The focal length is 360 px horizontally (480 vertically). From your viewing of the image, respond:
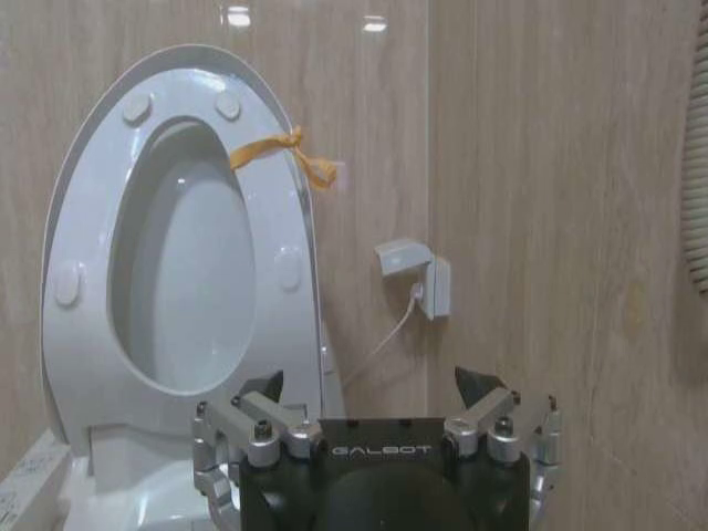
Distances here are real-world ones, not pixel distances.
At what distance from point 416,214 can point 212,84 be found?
508 mm

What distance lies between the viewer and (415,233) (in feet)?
2.867

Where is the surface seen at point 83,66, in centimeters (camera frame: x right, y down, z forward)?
(-59.3, -33.6, 76.8)

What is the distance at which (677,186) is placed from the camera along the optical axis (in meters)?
0.322

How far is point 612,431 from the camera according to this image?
0.404m

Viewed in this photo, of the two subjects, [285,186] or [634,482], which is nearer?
[634,482]

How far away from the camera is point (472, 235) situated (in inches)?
29.30

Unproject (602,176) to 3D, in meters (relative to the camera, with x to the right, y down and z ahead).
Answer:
(0.283, -0.083, 0.405)

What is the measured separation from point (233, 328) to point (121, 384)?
160 mm

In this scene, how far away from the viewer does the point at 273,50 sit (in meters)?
0.825

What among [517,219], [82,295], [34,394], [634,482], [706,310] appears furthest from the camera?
[34,394]

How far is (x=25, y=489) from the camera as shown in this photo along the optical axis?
1.515ft

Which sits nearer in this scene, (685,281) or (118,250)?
(685,281)

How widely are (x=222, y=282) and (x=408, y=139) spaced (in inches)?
20.43

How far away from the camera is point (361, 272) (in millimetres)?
864

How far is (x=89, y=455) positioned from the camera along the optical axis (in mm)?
488

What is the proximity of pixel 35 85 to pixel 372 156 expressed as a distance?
2.410ft

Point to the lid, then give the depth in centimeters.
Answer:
(183, 278), 56.2 centimeters
